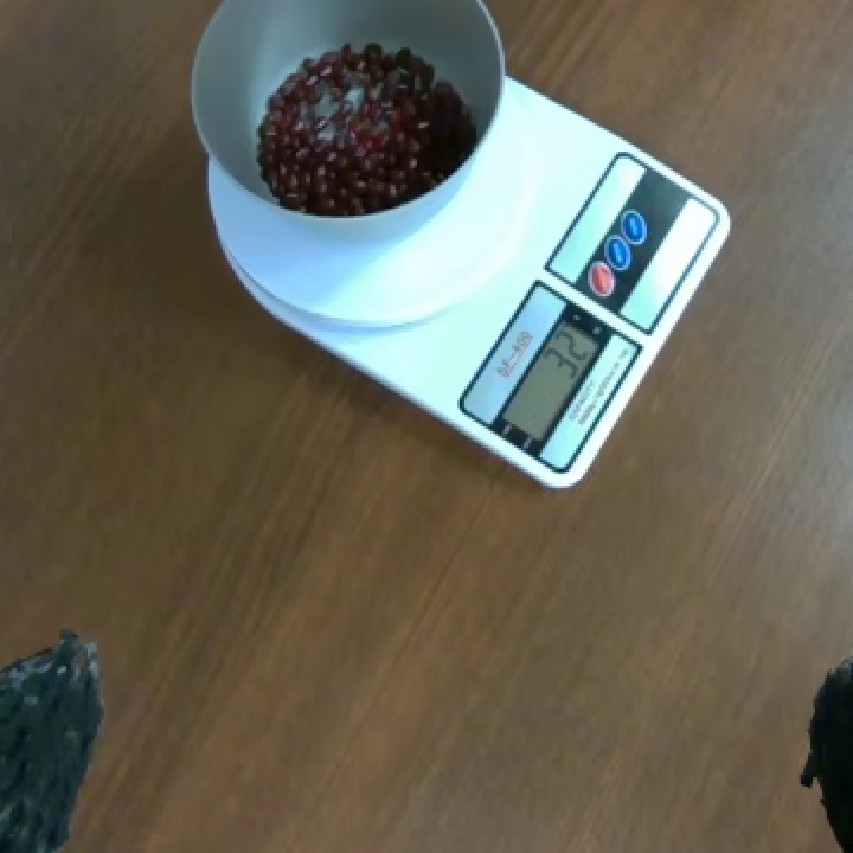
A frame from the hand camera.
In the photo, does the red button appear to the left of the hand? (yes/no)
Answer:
No
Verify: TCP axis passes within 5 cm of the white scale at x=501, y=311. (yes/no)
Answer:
Yes
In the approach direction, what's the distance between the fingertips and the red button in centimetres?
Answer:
Approx. 26.8 cm.
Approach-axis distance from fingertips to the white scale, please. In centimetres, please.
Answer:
Looks like 25.5 cm.
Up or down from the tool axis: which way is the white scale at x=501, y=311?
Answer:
Move down.
